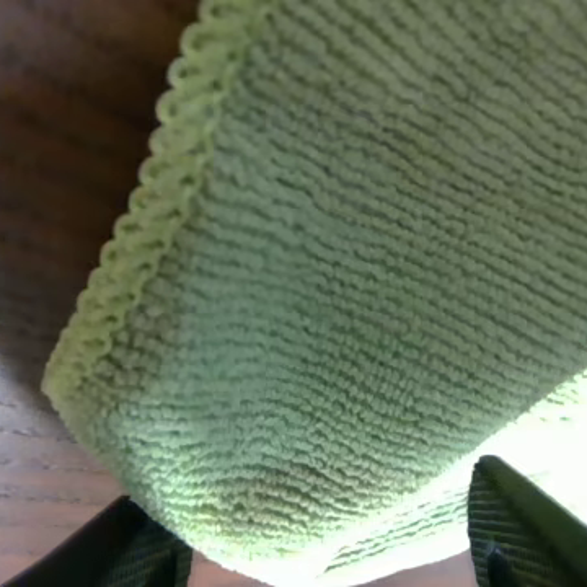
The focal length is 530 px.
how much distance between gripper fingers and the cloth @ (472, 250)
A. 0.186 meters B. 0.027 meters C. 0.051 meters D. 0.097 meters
C
